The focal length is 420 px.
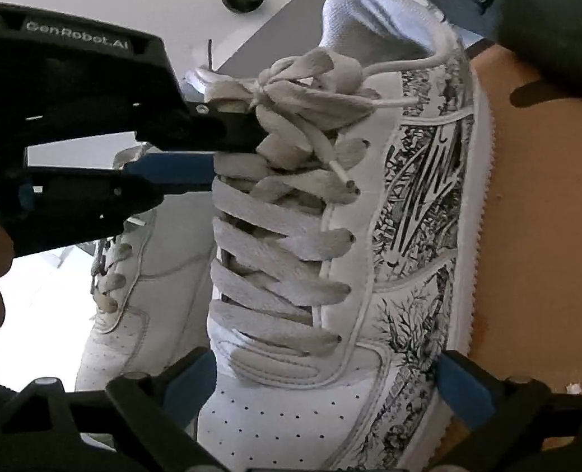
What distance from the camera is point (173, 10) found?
33.1cm

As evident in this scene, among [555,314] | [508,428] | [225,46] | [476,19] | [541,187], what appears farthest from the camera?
[225,46]

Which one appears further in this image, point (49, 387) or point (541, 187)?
point (541, 187)

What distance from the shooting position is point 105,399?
0.080m

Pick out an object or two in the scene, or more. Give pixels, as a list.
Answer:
- patterned white sneaker (334, 236)

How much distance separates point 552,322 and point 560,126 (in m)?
0.123

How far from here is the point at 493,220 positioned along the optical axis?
0.204 meters

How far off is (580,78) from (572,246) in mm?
110

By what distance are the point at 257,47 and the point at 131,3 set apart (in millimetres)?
128

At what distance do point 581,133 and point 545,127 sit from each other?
0.077 feet

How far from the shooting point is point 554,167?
0.195 meters

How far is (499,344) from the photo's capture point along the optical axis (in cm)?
16.7

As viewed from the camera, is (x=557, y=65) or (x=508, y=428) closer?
(x=508, y=428)

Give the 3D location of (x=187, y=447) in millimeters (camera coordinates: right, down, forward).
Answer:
(-18, 36, 64)

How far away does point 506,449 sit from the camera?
5.8 cm

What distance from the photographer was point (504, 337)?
0.167 m

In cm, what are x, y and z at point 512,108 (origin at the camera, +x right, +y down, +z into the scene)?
(14.0, -8.5, 23.4)

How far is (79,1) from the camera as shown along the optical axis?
286 millimetres
